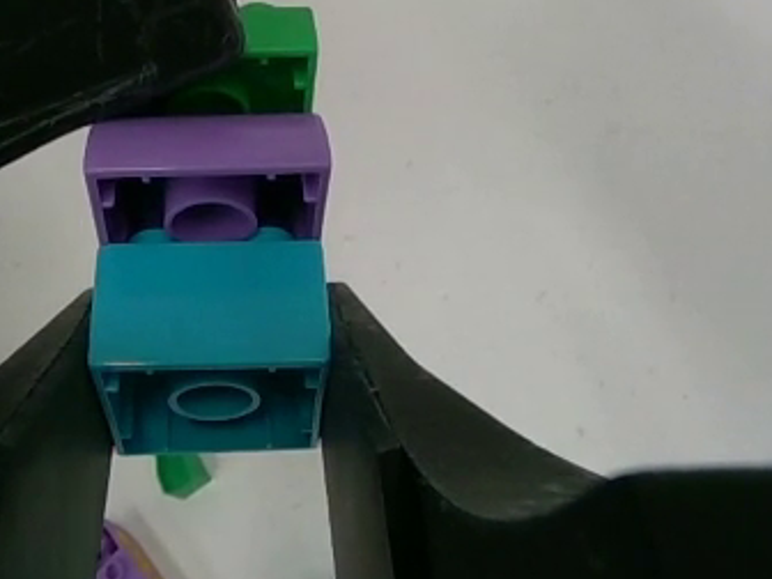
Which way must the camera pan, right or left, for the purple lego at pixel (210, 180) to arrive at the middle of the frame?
left
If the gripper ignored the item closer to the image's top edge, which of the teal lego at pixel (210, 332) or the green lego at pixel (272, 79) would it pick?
the teal lego
